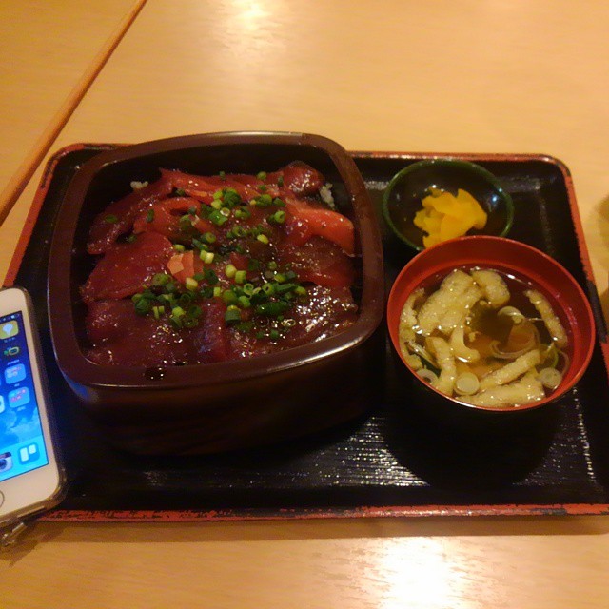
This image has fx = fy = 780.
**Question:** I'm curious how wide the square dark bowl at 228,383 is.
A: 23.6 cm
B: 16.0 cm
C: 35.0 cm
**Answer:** B

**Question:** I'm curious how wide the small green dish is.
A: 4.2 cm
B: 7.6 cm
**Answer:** B

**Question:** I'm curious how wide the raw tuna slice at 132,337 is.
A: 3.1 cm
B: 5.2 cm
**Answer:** A

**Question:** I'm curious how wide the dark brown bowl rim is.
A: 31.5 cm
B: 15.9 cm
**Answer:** B

